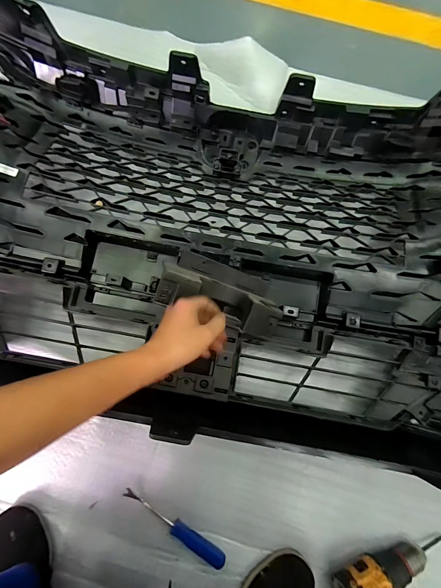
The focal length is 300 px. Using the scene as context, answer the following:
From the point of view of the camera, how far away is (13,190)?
1.701 ft

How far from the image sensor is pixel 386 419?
0.509 m

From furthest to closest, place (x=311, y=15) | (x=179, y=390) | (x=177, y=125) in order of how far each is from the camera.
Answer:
1. (x=311, y=15)
2. (x=177, y=125)
3. (x=179, y=390)

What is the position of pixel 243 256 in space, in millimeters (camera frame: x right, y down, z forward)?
(42, -67, 540)

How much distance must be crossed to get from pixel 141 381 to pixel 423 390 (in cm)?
45.1

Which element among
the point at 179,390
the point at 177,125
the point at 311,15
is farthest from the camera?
the point at 311,15

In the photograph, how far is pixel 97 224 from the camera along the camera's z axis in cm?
53.5

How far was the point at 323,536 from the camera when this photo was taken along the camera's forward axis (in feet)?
1.677

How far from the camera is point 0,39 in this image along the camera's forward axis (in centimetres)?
56.5

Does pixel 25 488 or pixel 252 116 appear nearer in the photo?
pixel 25 488

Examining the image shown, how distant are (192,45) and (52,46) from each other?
1.103 feet

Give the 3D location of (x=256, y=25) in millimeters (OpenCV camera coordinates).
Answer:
(111, -837, 934)

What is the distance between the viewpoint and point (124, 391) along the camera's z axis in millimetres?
342

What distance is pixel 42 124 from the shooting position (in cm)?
58.8

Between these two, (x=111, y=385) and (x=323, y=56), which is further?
(x=323, y=56)

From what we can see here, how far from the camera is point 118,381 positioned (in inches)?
13.20

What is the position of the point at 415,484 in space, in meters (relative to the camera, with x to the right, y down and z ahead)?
(0.339, 0.331, 0.520)

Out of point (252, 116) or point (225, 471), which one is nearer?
point (225, 471)

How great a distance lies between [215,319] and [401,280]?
1.162 ft

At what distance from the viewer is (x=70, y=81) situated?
0.586 m

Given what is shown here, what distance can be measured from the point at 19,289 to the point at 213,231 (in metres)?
0.410

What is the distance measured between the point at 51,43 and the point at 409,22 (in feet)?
3.001

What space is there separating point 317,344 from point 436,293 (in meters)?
0.217
